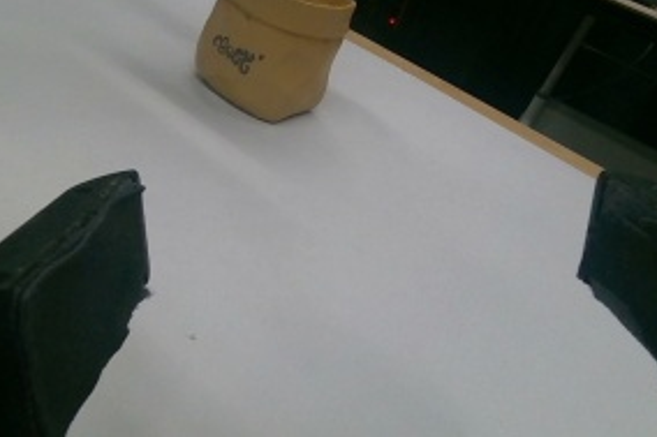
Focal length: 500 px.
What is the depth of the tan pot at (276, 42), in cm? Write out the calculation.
True span ≈ 7.8 cm
Edge pixels: (214, 6), (346, 33)
Span in the image = √((346 − 214)² + (33 − 6)²) = 135 px
Distance from the camera = focal length × true span ÷ span in the image = 500 × 7.8 ÷ 135 = 28.9 cm
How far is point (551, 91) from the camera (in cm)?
162.3
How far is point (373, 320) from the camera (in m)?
0.199
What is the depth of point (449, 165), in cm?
33.8
